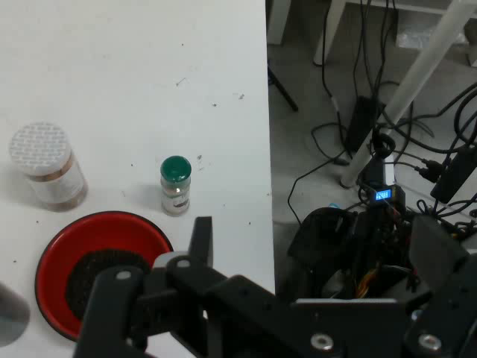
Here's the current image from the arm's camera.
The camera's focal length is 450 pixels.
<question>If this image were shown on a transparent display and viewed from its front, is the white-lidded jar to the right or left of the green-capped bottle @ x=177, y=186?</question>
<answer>left</answer>
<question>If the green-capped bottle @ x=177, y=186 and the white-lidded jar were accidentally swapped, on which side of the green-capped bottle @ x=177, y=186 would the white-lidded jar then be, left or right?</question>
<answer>right</answer>
